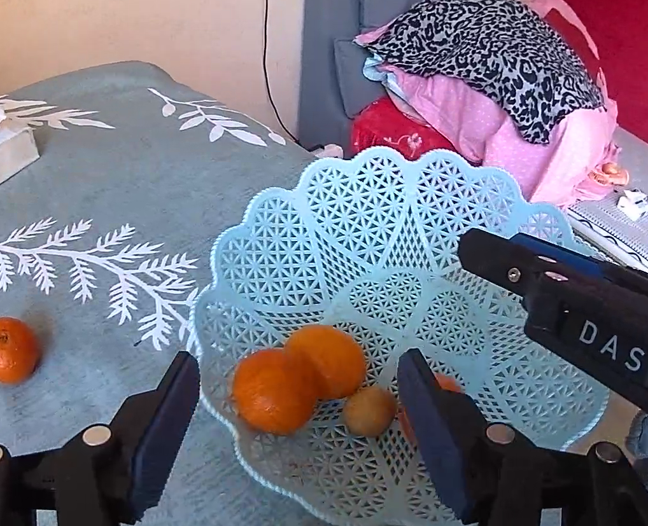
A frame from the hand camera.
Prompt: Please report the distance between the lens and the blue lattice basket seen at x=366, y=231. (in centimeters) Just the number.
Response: 26.6

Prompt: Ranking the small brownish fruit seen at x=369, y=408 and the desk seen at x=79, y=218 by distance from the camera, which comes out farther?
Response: desk

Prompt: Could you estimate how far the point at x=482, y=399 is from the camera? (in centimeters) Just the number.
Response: 19.5

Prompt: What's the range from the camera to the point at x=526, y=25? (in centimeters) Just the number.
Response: 112.7

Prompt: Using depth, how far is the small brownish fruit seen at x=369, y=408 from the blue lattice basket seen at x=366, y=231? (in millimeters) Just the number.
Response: 128

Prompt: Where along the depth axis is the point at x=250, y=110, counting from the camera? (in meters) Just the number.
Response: 1.496

